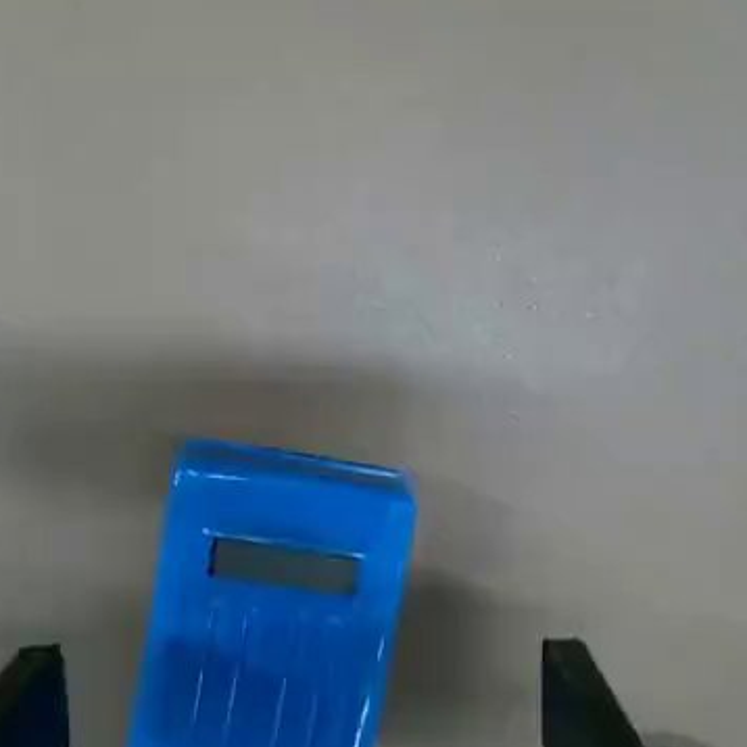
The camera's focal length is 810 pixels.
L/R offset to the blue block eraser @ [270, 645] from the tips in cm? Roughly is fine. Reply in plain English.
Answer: Laterally, the blue block eraser @ [270, 645] lies away from the gripper tips by 1 centimetre to the left.
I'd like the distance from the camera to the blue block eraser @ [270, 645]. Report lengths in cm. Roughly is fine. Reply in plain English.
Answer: The blue block eraser @ [270, 645] lies at roughly 17 centimetres from the camera.
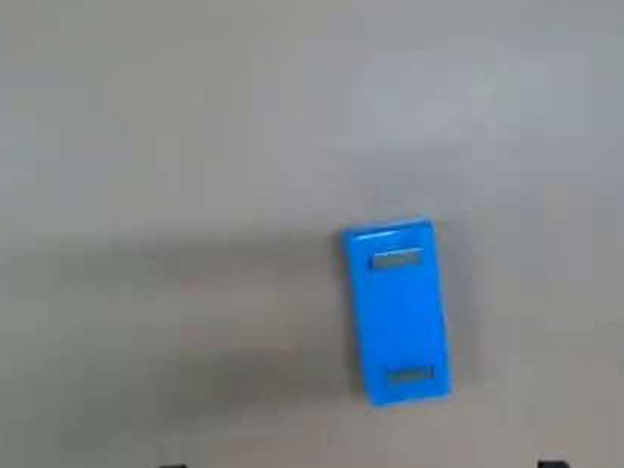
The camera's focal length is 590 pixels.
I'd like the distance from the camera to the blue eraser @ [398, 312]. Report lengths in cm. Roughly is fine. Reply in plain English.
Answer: The blue eraser @ [398, 312] lies at roughly 36 centimetres from the camera.
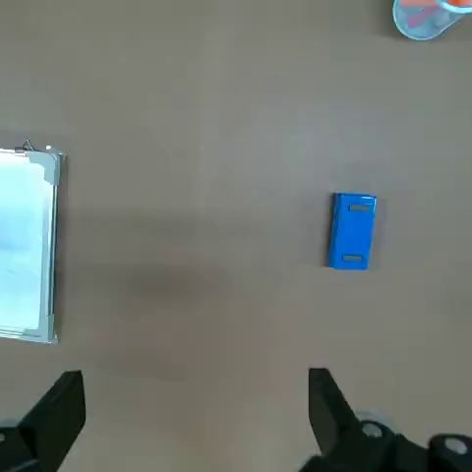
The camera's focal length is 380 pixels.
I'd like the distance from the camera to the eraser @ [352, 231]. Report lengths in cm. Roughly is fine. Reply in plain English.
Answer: The eraser @ [352, 231] lies at roughly 54 centimetres from the camera.
